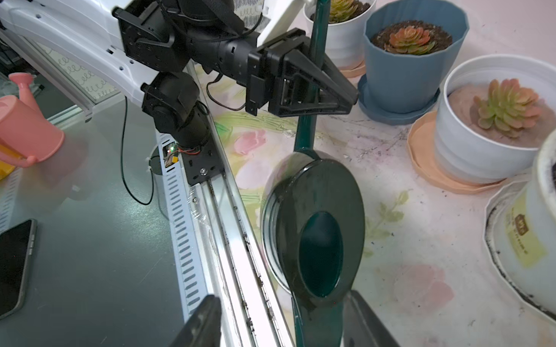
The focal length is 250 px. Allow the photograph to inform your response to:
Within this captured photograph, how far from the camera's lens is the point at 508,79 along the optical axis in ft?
1.00

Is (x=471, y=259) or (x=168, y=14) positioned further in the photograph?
(x=471, y=259)

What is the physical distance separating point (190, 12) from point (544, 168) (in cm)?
34.7

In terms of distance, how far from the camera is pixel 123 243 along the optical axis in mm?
450

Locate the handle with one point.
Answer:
(316,346)

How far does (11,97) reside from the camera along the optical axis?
0.54 meters

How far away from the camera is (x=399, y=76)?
358 mm

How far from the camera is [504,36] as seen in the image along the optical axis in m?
0.47

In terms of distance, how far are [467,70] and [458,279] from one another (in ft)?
0.78

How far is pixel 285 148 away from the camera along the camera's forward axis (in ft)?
1.53

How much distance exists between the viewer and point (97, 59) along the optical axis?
0.35 metres

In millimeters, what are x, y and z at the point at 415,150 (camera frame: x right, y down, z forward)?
(216, -34, 398)

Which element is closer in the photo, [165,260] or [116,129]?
[165,260]

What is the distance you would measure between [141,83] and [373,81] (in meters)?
0.36

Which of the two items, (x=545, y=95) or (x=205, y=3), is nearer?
(x=205, y=3)

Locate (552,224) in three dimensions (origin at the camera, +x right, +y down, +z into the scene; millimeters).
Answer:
(220, 38, 205)

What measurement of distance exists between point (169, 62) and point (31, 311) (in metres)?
0.45

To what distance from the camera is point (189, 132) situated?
18.25 inches
